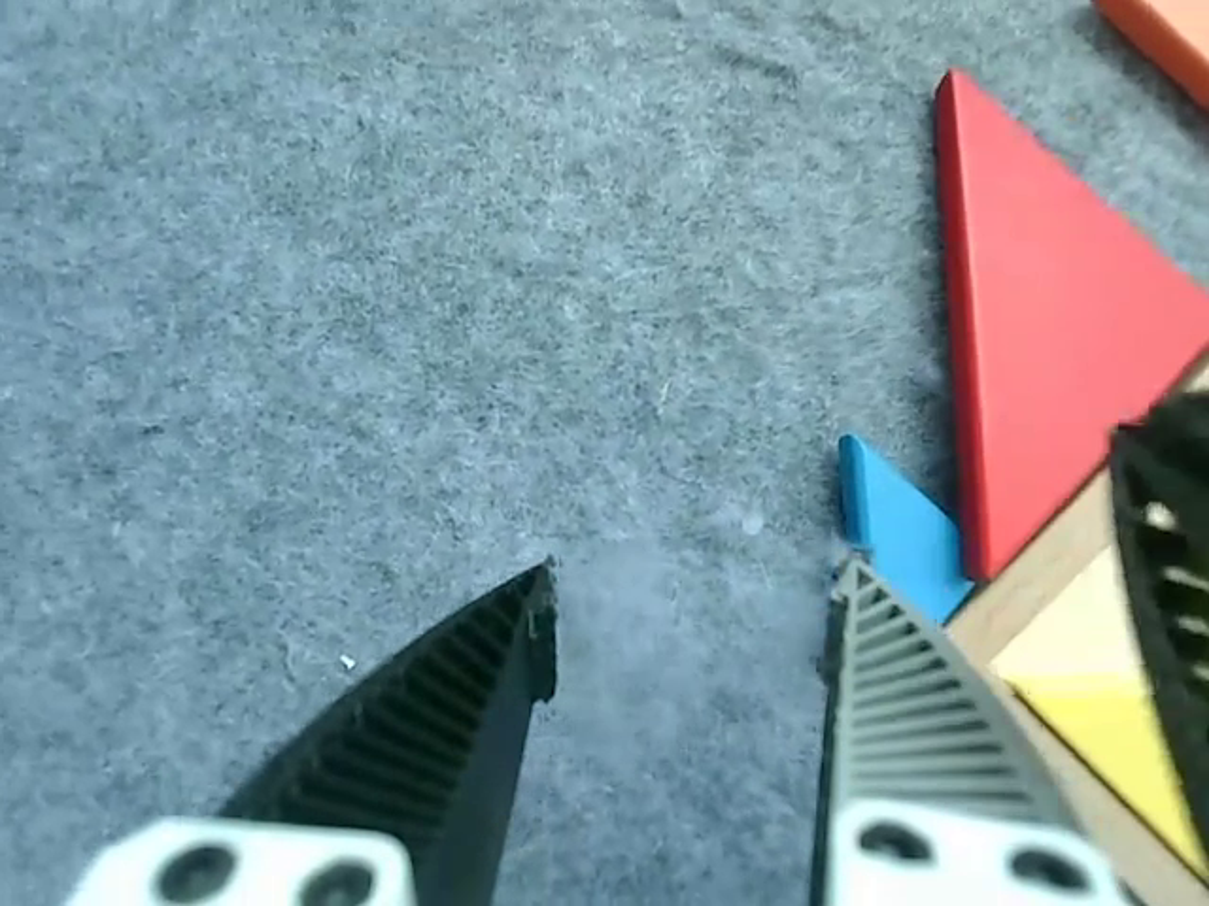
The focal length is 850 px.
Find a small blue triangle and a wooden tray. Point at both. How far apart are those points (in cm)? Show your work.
Small blue triangle: at (903, 538), depth ≈ 15.4 cm
Wooden tray: at (1034, 582), depth ≈ 15.1 cm
Offset across the image ≈ 2.3 cm
Depth offset = 15.4 - 15.1 = 0.3 cm
Distance = √(offset across the image² + depth offset²) = √(2.3² + 0.3²) = 2.3 cm
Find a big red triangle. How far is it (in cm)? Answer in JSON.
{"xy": [1049, 340], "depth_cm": 15.4}
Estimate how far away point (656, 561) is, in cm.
16.4
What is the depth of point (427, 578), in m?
0.17
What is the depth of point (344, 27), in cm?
17.7
